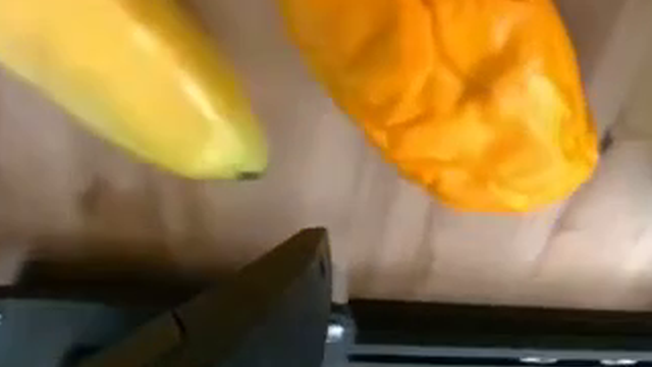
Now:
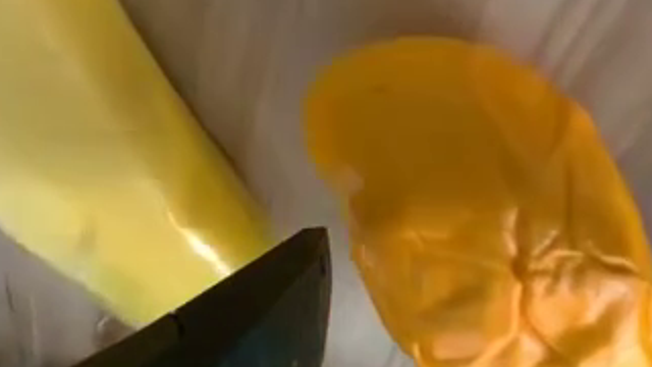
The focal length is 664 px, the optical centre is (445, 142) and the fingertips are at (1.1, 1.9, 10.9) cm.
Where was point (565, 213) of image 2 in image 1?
out of view
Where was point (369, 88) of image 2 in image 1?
out of view
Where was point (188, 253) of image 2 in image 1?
[139, 50]
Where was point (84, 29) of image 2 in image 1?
out of view
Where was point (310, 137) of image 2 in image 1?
out of view
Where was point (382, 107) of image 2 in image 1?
out of view
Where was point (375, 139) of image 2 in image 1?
out of view
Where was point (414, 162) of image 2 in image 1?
out of view
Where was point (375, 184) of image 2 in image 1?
out of view
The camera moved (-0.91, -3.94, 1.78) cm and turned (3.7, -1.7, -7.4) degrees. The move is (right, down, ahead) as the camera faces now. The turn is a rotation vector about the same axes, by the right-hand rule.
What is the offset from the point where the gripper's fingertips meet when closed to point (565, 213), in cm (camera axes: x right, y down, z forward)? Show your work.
In image 1: out of view, so can't triangulate
Estimated depth ≈ 10.7 cm
Right of the camera = (x − centre x) × depth / focal length = (565 − 445) × 10.7 / 664 = 1.9 cm
Down from the camera = (y − centre y) × depth / focal length = (213 − 142) × 10.7 / 664 = 1.1 cm
From the fingertips = (right, down, depth) − fingertips = (1.9, 1.1, 10.7) − (1.1, 1.9, 10.9) = (0.8, -0.8, -0.2) cm
Between the fingers? yes
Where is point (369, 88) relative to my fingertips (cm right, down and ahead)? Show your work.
In image 1: out of view, so can't triangulate
Estimated depth ≈ 10.8 cm
Right of the camera = (x − centre x) × depth / focal length = (369 − 445) × 10.8 / 664 = -1.2 cm
Down from the camera = (y − centre y) × depth / focal length = (88 − 142) × 10.8 / 664 = -0.9 cm
From the fingertips = (right, down, depth) − fingertips = (-1.2, -0.9, 10.8) − (1.1, 1.9, 10.9) = (-2.3, -2.8, -0.1) cm
Between the fingers? no
